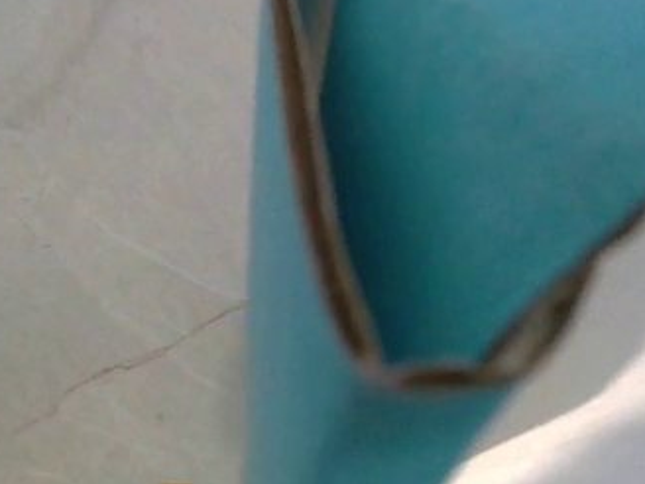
the depth at the point at [252, 40]?
15.2 cm
Find the distance between the point at [189, 18] and the camera.
14.6 cm
In this picture, how far from the camera is the point at [154, 302]?
13.3 cm
Please tell me the depth of the point at [252, 368] as seen from the camera.
13.9 cm
